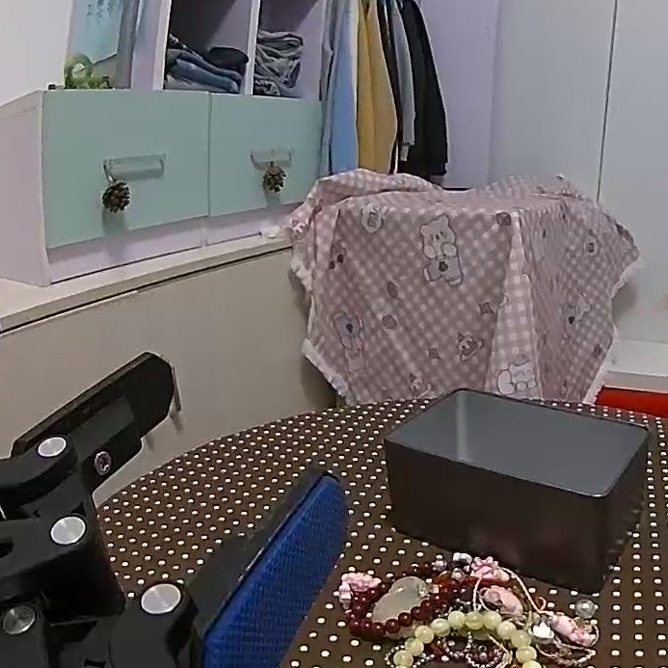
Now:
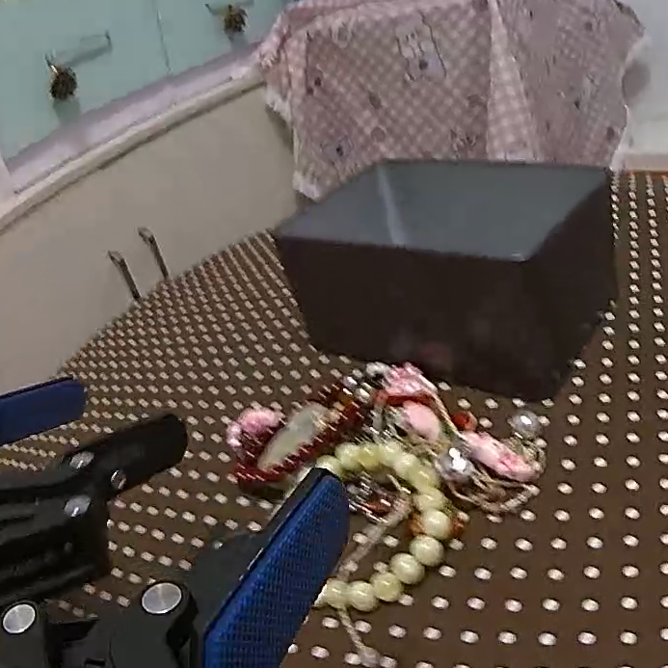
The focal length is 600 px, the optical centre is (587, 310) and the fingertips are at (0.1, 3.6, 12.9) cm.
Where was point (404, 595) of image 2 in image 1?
out of view
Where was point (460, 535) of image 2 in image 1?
out of view
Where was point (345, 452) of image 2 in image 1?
[453, 616]
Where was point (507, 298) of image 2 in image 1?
[575, 519]
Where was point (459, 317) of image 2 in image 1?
[530, 527]
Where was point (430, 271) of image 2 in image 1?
[514, 491]
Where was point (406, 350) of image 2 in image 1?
[483, 545]
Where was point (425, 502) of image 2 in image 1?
[524, 656]
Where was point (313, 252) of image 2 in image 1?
[410, 457]
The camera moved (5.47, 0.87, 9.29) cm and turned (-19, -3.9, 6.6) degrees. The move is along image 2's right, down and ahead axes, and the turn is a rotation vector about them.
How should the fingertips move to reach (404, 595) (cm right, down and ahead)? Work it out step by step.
Match in image 1: out of view, so can't triangulate
Depth by eye ≈ 16.8 cm
Right of the camera ≈ -5.8 cm
Down from the camera ≈ 9.0 cm
Offset = (right, down, depth) − fingertips = (-5.8, 9.0, 16.8) − (0.1, 3.6, 12.9) = (-5.9, 5.4, 3.9) cm
Between the fingers? no
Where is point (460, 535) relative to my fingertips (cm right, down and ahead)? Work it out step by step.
Match in image 1: out of view, so can't triangulate
Depth by eye ≈ 18.7 cm
Right of the camera ≈ -4.2 cm
Down from the camera ≈ 7.5 cm
Offset = (right, down, depth) − fingertips = (-4.2, 7.5, 18.7) − (0.1, 3.6, 12.9) = (-4.3, 3.9, 5.8) cm
Between the fingers? no
